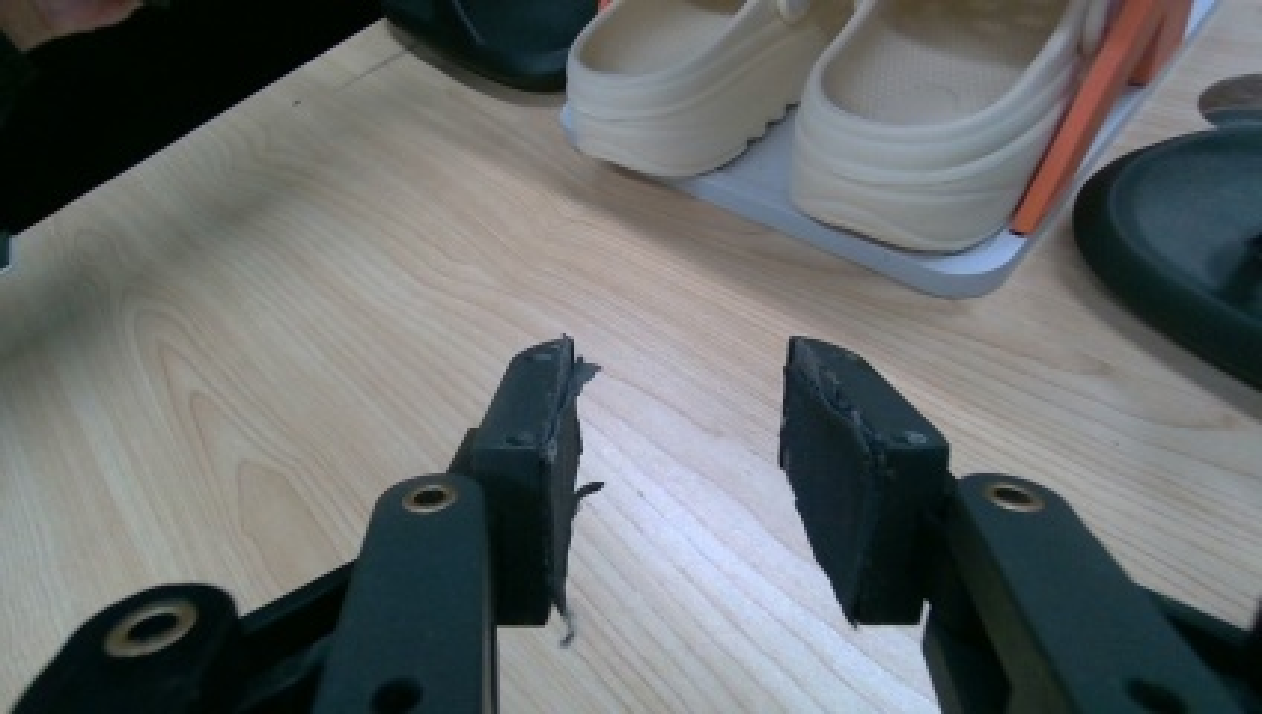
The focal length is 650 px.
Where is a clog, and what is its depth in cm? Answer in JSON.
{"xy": [939, 87], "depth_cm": 25.3}
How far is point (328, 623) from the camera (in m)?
0.066
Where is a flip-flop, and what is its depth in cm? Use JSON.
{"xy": [1168, 209], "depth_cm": 21.8}
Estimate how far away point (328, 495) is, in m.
0.245
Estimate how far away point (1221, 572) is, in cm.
17.0
